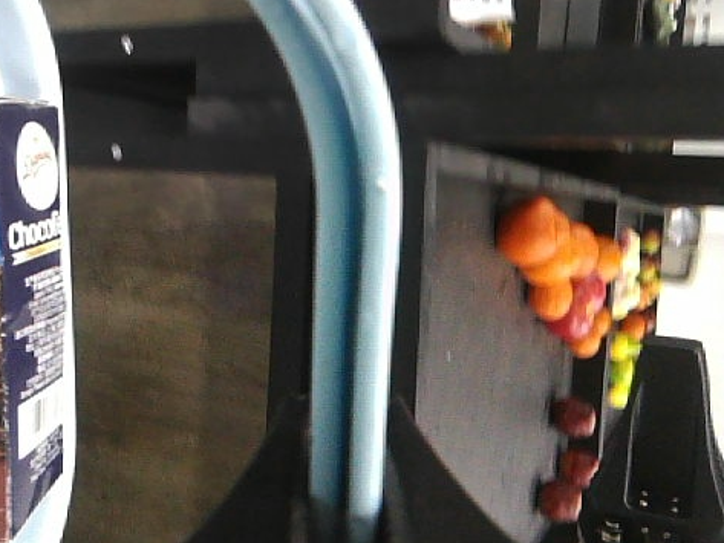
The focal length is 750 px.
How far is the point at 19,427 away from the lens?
208 millimetres

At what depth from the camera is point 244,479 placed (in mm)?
93

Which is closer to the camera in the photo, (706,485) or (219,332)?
(706,485)

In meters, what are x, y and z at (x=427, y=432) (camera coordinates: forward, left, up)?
(1.040, -0.089, -0.220)

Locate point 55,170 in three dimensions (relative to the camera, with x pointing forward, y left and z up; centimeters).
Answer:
(22.5, 9.2, 3.0)

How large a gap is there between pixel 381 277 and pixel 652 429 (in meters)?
0.268

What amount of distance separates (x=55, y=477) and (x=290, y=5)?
0.661 ft

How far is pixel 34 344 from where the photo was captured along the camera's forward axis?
0.705 feet

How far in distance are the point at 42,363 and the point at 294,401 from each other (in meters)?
0.136

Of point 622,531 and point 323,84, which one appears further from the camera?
point 622,531

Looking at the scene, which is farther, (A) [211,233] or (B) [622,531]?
(A) [211,233]

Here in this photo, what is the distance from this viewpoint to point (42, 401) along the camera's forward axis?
22.3cm

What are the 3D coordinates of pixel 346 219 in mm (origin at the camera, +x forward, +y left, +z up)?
(86, 2, 6)

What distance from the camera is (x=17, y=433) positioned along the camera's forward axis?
0.207m

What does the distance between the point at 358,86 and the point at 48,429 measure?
0.186 m

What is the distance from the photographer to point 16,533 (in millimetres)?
208

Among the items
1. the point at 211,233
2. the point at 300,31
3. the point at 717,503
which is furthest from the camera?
the point at 211,233

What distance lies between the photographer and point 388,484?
94 mm

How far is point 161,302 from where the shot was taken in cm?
88.5

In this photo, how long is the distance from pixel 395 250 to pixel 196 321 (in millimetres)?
814

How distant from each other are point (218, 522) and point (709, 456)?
0.274 metres

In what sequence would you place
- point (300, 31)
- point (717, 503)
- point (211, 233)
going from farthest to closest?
point (211, 233) → point (717, 503) → point (300, 31)

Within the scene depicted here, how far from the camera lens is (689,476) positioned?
31.0cm
